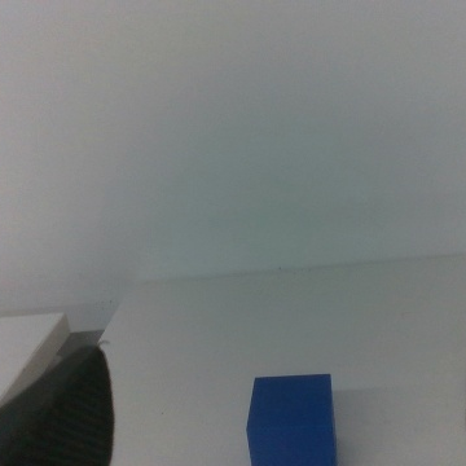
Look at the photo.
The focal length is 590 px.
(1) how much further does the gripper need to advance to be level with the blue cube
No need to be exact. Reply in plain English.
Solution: To be level with the blue cube, the gripper must still advance 17 cm.
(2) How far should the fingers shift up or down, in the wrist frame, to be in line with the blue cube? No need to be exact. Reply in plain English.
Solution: For the arm to point straight at the blue cube, its up/down shift in the gripper's own frame is 16 cm down.
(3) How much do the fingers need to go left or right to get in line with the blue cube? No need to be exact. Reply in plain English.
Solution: The left/right gap between the gripper fingers and the blue cube measures 1 cm to the right.
